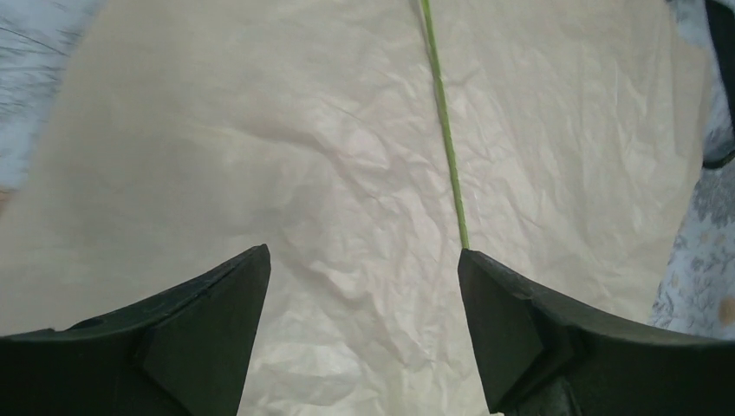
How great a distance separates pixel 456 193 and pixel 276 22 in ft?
0.640

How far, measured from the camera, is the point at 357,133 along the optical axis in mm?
293

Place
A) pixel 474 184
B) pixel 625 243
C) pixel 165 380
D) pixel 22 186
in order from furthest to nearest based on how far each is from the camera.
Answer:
pixel 625 243, pixel 474 184, pixel 22 186, pixel 165 380

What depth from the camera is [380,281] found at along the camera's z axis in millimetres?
297

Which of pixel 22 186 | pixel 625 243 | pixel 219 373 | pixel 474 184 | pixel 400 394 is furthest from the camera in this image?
pixel 625 243

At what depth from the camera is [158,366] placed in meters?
0.071

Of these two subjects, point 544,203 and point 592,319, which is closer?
point 592,319

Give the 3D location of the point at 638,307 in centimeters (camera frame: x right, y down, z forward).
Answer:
(28.6, 10.1, 39.2)

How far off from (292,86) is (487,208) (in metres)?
0.195

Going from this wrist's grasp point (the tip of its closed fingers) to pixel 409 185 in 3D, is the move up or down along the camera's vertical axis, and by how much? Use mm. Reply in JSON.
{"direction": "up", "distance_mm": 40}

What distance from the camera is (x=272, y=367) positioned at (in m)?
0.252

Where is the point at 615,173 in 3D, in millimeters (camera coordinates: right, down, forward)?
(254, -39, 380)

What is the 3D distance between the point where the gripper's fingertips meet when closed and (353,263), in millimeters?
140

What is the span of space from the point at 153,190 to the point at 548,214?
33.5 cm

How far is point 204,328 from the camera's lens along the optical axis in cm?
9.1

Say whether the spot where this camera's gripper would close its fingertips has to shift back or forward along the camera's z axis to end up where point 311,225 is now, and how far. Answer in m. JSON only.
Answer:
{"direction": "forward", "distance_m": 0.128}

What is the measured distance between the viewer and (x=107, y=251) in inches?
9.55

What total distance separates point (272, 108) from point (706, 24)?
0.497 metres

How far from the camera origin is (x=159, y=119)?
0.814 feet

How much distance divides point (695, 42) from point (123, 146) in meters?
0.576

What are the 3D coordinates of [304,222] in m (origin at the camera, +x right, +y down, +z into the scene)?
(-0.048, 0.008, 0.276)

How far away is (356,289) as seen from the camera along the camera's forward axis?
28.6cm

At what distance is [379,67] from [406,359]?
0.237m

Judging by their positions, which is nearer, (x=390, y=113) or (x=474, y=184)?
(x=390, y=113)

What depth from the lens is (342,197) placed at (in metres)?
0.288

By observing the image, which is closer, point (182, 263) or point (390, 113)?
point (182, 263)

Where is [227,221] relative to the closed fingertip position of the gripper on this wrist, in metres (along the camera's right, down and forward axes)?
(-0.097, -0.012, 0.110)
